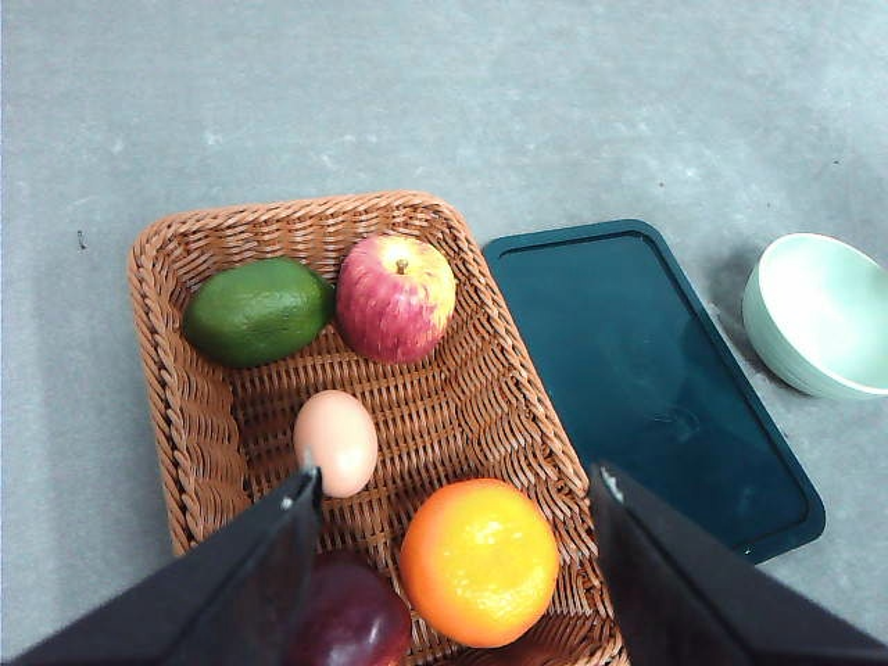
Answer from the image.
Input: If the image centre were the origin and the x-axis pointed left, would the green avocado-like fruit at column 264, row 308's x value be positive or negative?
Output: positive
Input: In an upside-down mirrored copy of this picture, flipped only top to bottom, which half holds the green avocado-like fruit at column 264, row 308: right or left?
Output: left
